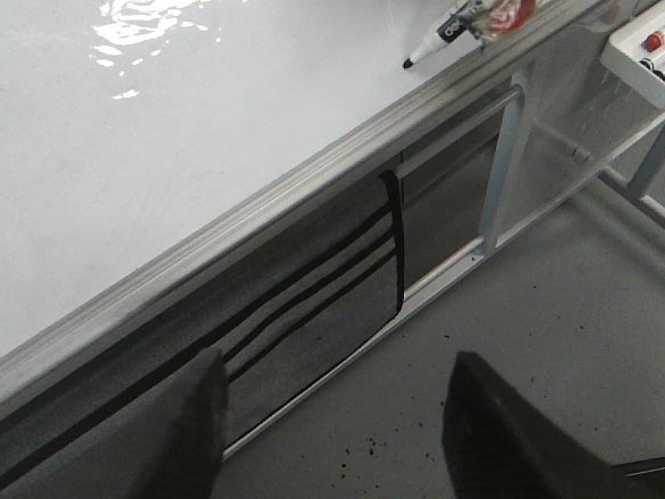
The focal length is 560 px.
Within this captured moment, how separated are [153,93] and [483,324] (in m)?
0.972

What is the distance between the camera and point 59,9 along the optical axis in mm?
242

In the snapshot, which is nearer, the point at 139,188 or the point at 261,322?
the point at 139,188

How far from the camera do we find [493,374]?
0.334 feet

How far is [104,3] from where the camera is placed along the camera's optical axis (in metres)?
0.248

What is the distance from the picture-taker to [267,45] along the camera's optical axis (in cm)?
28.2

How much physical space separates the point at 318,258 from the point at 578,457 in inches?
14.50

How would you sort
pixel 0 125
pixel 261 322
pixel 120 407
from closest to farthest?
1. pixel 0 125
2. pixel 120 407
3. pixel 261 322

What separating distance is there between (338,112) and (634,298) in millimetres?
1023

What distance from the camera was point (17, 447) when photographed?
14.74 inches

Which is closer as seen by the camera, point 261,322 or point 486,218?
point 261,322

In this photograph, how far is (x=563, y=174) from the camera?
710 mm

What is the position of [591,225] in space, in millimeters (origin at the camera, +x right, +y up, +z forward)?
(558, 53, 1206)

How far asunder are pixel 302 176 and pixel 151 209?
0.082 meters

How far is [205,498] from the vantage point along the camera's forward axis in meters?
0.101

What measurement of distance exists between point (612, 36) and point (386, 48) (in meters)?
0.305

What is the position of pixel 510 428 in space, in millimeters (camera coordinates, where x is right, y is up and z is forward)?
(26, -26, 84)

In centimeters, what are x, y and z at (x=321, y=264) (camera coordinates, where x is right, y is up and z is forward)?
(-0.9, -1.2, 45.4)

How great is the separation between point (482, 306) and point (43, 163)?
1.004m

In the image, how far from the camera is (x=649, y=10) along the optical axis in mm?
518

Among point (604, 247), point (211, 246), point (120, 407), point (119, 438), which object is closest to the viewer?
point (119, 438)

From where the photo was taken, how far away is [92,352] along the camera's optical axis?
0.983ft

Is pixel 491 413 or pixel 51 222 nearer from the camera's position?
pixel 491 413
